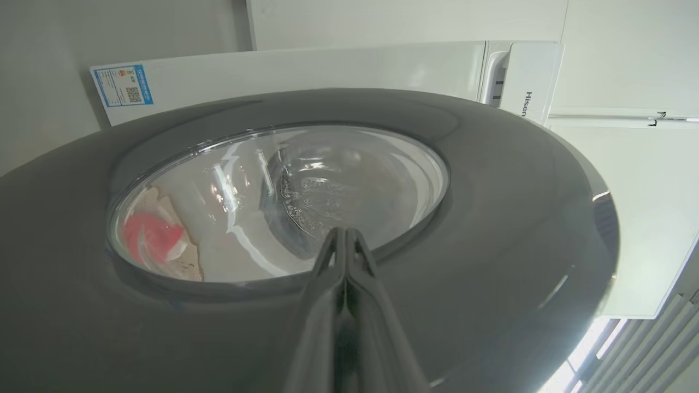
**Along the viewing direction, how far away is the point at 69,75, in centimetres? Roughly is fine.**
around 42 centimetres

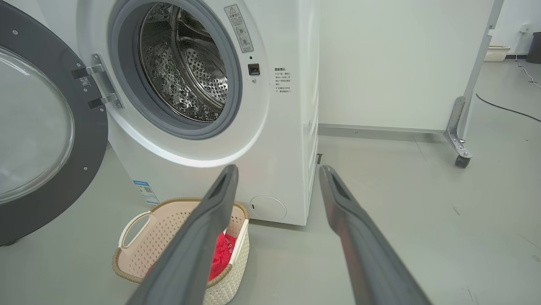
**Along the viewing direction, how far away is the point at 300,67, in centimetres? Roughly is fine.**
around 35 centimetres

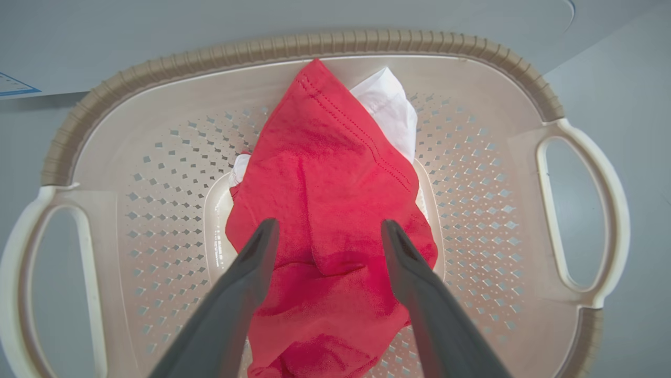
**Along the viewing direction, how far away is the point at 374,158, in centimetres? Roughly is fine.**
around 16 centimetres

